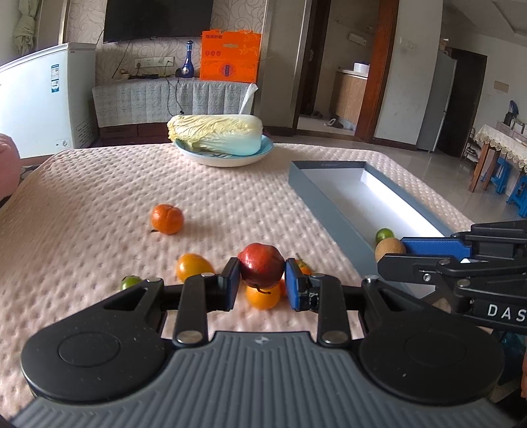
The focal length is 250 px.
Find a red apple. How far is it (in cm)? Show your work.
Location: (262, 262)
Endpoints: (256, 287), (264, 244)
Size in the image = sqrt((264 - 256)^2 + (287 - 244)^2) = 44 px
Physical size ≈ 2.8 cm
Distance from the camera = focal length * physical size / size in the image = 250 * 2.8 / 44 = 15.9 cm
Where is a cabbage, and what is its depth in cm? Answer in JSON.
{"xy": [233, 134], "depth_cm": 45.9}
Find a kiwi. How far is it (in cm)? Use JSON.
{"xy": [392, 246], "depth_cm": 15.5}
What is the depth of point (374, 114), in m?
2.45
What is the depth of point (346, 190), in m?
0.43
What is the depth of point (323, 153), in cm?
60.2
